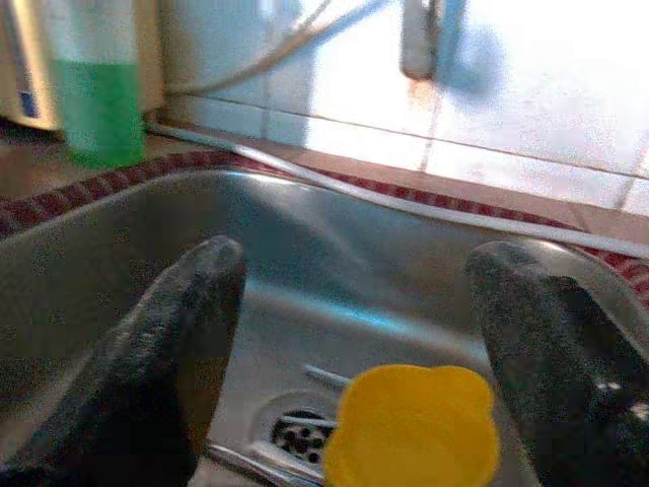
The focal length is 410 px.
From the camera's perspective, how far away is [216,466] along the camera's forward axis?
0.287 meters

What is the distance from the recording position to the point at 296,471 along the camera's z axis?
286mm

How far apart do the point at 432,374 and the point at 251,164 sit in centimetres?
25.4

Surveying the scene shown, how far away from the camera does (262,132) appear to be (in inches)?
18.69

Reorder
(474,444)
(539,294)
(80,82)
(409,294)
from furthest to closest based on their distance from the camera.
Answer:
1. (409,294)
2. (80,82)
3. (474,444)
4. (539,294)

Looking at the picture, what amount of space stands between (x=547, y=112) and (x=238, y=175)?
30.2 centimetres

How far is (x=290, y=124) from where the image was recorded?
0.461 metres

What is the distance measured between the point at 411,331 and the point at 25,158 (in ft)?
1.205

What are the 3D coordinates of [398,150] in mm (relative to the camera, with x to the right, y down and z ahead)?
(80, -94, 437)

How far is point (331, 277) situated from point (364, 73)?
0.213 m

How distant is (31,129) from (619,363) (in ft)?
1.537

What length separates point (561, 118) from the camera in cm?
38.0

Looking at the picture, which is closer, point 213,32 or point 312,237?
point 312,237

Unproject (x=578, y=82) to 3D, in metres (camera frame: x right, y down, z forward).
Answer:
(0.232, -0.141, 0.365)

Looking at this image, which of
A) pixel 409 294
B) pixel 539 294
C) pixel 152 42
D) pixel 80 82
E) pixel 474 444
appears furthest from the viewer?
pixel 152 42

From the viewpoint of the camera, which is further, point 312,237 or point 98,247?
point 312,237

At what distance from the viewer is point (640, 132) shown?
0.365 meters

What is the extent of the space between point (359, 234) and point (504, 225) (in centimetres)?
12.7

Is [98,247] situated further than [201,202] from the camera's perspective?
No

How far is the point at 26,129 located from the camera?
379 millimetres

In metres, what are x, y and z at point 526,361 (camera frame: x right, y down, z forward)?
(0.037, 0.022, 0.073)

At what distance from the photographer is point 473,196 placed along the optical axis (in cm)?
38.6

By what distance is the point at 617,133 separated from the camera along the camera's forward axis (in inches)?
14.61
